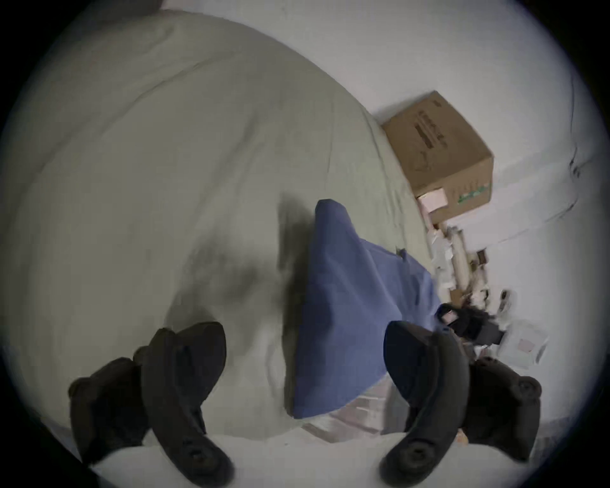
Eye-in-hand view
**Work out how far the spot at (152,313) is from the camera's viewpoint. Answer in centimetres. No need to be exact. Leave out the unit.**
8

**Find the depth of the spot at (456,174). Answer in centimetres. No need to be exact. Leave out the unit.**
62

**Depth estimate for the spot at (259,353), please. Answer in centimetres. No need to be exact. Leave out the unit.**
11

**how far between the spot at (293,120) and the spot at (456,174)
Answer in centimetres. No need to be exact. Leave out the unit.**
84

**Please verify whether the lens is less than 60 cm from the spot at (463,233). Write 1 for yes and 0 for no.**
0

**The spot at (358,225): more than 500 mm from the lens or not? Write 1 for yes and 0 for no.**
0

